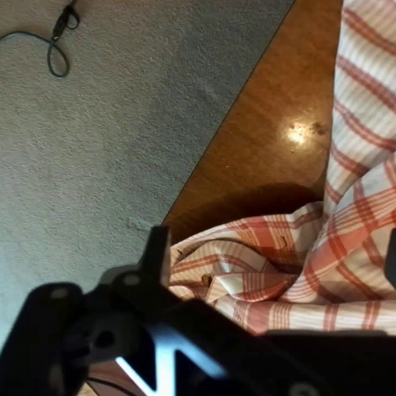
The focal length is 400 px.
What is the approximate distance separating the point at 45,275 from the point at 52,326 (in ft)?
5.765

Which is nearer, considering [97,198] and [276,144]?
[276,144]

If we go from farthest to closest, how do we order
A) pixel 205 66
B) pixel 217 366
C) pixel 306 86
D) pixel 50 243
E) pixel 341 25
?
pixel 50 243, pixel 205 66, pixel 306 86, pixel 341 25, pixel 217 366

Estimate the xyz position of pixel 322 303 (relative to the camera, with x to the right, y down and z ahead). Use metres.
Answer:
(0.112, 0.096, 0.365)

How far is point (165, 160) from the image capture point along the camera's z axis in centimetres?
127.5

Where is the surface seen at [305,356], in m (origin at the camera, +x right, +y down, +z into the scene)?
(0.024, 0.035, 0.089)

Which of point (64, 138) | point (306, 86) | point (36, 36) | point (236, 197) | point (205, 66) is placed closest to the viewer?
point (306, 86)

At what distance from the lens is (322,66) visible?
33.2cm

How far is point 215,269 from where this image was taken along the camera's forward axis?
43.1cm

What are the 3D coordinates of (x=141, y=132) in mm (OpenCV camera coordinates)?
(-176, -205, 1261)

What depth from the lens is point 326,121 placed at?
1.144 ft

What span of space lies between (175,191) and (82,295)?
1.199 metres

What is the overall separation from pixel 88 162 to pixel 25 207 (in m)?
0.397

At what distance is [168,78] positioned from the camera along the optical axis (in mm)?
1155

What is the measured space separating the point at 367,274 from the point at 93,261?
1372mm

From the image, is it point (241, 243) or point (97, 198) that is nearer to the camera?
point (241, 243)

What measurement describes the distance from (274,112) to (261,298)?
6.88 inches

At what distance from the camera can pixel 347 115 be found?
29.0 centimetres

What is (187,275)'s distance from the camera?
449 millimetres

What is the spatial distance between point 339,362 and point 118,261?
4.896 ft

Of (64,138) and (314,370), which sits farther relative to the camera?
(64,138)

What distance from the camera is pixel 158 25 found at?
110.3 centimetres

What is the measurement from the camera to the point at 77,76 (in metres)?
1.264
